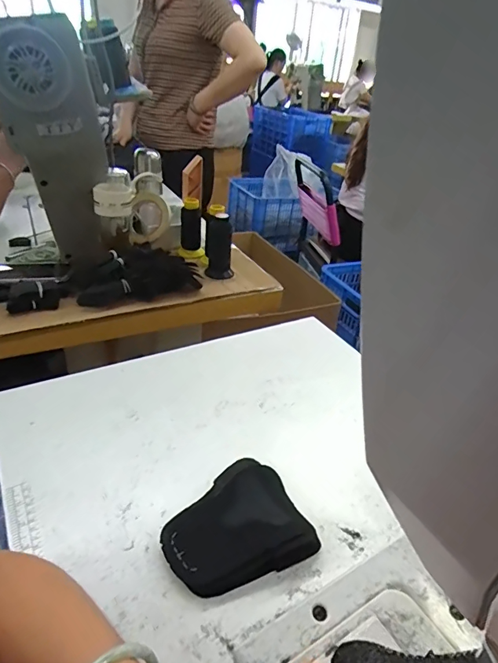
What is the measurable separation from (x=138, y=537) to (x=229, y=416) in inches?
7.49

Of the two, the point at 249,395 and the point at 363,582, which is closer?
the point at 363,582

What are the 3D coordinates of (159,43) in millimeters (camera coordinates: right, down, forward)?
(-255, -822, 1233)

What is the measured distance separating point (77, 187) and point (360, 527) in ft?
2.346

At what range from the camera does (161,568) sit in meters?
0.395

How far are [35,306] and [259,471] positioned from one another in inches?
17.91

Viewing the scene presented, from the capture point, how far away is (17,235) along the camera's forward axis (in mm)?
902

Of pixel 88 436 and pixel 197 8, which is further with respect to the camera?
pixel 197 8

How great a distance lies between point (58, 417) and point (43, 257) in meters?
0.426

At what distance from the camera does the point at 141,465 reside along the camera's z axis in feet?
1.596

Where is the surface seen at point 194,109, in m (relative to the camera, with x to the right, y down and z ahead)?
(-0.161, -0.656, 1.276)

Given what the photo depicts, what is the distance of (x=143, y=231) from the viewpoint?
91.7 centimetres

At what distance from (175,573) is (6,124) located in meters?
0.648

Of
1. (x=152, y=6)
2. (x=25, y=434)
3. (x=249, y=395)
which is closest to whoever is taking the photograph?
(x=25, y=434)

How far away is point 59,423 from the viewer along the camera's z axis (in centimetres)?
52.6

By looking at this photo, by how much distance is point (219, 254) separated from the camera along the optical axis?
33.12 inches

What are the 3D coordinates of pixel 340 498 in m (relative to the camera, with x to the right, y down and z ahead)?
(0.102, 0.186, 0.483)

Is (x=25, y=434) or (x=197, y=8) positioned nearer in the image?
(x=25, y=434)

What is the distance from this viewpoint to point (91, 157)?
731mm

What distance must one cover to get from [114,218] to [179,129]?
0.687 metres

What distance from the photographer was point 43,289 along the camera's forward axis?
69.8 cm

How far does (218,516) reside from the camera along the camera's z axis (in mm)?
427

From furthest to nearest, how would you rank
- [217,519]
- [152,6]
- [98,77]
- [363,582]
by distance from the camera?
1. [152,6]
2. [98,77]
3. [217,519]
4. [363,582]
